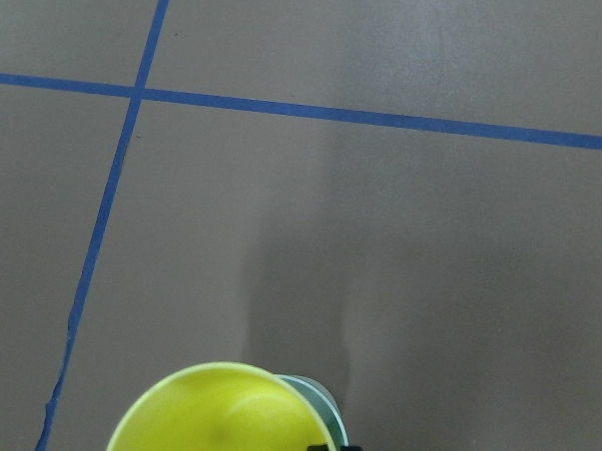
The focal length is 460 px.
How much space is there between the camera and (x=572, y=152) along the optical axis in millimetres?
331

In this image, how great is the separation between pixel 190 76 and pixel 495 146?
0.25 metres

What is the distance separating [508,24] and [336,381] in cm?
29.9

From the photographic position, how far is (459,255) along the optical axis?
32.8 centimetres

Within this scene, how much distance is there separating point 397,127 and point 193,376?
0.24m

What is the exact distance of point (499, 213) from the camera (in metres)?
0.33

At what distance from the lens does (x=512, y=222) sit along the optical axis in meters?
0.33

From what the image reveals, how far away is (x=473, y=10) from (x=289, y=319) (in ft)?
0.92

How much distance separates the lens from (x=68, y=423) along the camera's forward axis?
0.34 metres

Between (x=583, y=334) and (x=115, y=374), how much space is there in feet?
1.09

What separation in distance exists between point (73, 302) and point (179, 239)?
98 mm

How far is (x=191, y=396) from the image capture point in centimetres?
20.3

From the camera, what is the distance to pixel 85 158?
38.3 cm

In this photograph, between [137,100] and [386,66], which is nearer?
[386,66]

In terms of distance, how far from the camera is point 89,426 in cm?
34.0

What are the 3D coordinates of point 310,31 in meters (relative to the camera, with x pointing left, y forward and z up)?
(-0.008, 0.378, 0.160)

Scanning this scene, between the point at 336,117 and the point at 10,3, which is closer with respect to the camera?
the point at 336,117

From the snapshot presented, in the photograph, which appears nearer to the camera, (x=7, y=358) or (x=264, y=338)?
(x=264, y=338)

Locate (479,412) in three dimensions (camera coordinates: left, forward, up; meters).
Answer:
(-0.119, 0.308, -0.124)

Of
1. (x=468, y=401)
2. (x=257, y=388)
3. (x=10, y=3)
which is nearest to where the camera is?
(x=257, y=388)

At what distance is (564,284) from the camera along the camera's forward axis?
1.035 ft

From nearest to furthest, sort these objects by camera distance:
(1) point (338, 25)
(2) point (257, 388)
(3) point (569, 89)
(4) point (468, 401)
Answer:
1. (2) point (257, 388)
2. (4) point (468, 401)
3. (3) point (569, 89)
4. (1) point (338, 25)

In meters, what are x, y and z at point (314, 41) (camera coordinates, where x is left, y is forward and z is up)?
(-0.011, 0.375, 0.151)
